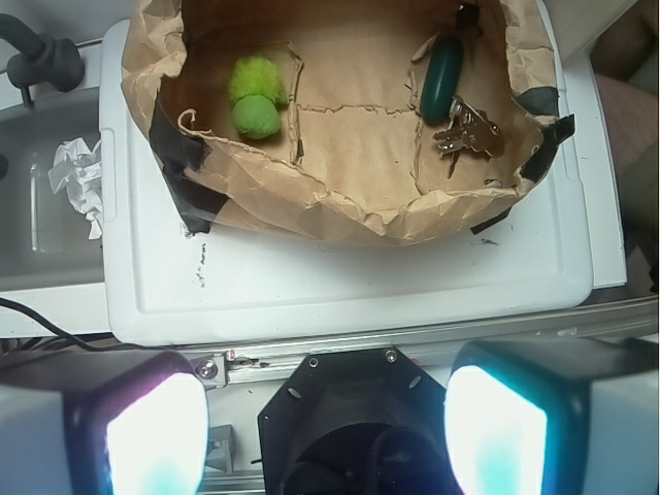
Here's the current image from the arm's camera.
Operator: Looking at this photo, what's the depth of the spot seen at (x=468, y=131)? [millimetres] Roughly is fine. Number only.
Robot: 270
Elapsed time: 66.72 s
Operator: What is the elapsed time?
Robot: 66.72 s
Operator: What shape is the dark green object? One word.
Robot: Oval
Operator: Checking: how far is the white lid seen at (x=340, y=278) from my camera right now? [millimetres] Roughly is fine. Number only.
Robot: 281
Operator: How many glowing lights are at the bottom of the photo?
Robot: Two lights
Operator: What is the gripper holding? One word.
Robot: Nothing
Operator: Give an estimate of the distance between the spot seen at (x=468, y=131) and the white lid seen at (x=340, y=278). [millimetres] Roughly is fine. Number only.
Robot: 159
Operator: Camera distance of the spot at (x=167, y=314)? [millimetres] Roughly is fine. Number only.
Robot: 283
